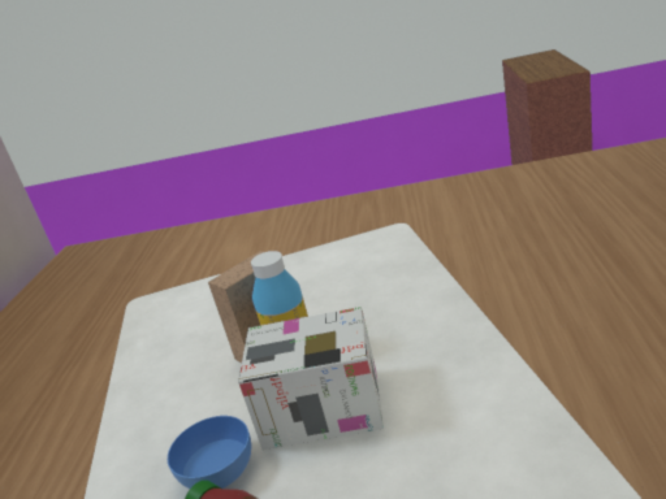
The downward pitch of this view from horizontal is 26 degrees.
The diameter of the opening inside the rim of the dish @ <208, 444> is 3 inches.
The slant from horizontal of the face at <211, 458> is 0 degrees.
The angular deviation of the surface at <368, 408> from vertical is 0 degrees.
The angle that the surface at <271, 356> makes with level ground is 0 degrees.
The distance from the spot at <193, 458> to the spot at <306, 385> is 5 inches.
